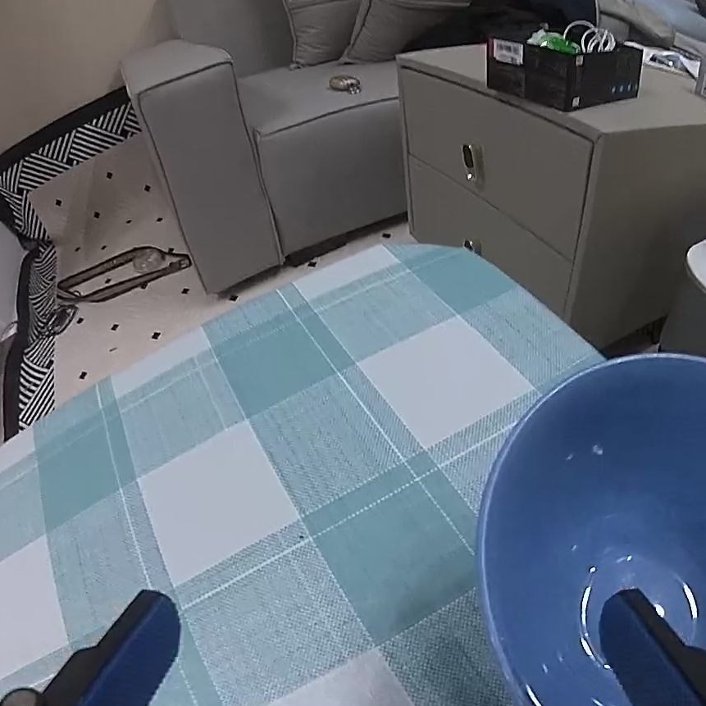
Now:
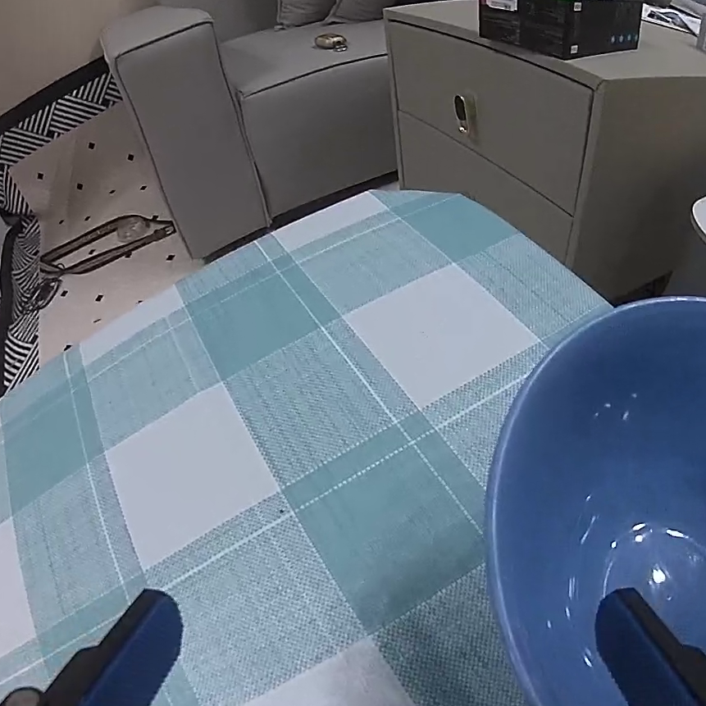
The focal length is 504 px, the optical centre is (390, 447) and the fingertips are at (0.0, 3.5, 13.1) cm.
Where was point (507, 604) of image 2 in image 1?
[496, 621]
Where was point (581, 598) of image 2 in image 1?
[565, 616]
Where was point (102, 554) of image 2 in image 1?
[135, 571]
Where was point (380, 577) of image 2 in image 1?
[388, 596]
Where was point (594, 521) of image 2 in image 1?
[576, 550]
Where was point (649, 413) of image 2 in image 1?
[622, 456]
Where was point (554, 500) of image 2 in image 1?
[543, 531]
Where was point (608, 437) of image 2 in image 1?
[592, 477]
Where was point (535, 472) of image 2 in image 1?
[525, 506]
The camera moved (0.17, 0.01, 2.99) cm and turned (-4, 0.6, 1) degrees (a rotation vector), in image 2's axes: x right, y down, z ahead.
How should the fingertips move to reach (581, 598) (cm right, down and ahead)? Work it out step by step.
In image 1: (565, 616)
Lens distortion: too large to triangulate
Estimated depth ≈ 16.5 cm
Right of the camera ≈ 6.8 cm
Down from the camera ≈ 5.4 cm
Offset = (right, down, depth) - fingertips = (6.8, 5.4, 16.5) - (0.0, 3.5, 13.1) = (6.8, 1.9, 3.4) cm
If I closed now, would that point be between the fingertips? no
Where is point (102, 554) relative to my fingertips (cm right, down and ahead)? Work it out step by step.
In image 1: (135, 571)
Lens distortion: too large to triangulate
Estimated depth ≈ 21.2 cm
Right of the camera ≈ -14.0 cm
Down from the camera ≈ 5.2 cm
Offset = (right, down, depth) - fingertips = (-14.0, 5.2, 21.2) - (0.0, 3.5, 13.1) = (-14.0, 1.7, 8.1) cm
If I closed now, would that point be between the fingertips? no
